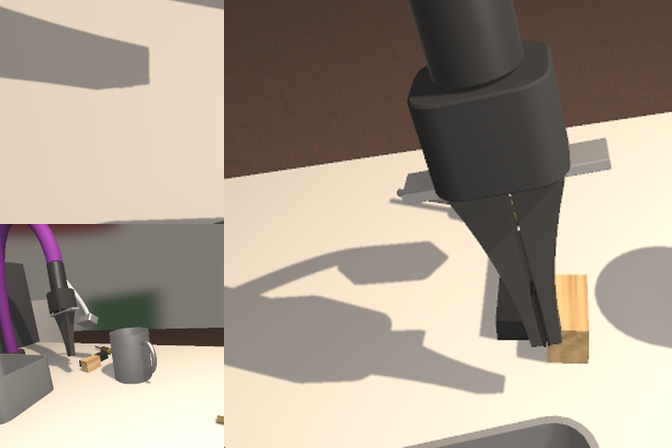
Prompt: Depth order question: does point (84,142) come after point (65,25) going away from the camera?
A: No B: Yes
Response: B

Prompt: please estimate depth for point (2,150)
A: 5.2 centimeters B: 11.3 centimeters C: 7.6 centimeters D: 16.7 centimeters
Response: D

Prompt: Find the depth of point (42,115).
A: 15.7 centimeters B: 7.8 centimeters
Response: A

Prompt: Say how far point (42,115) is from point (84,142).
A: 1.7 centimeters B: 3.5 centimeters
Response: A

